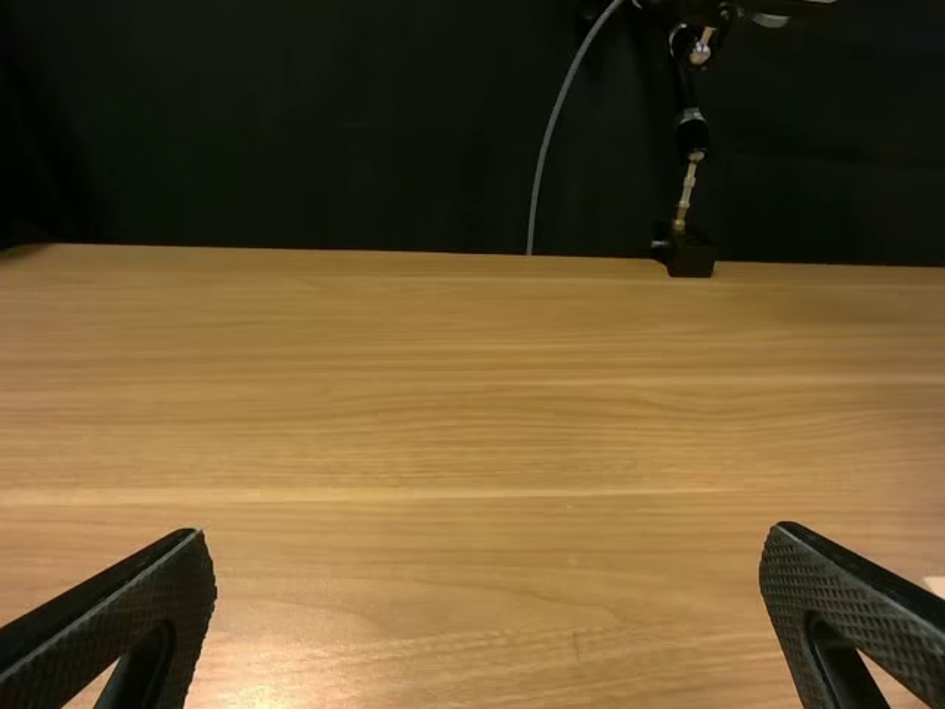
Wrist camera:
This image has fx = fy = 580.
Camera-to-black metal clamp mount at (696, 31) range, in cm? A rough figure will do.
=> 47
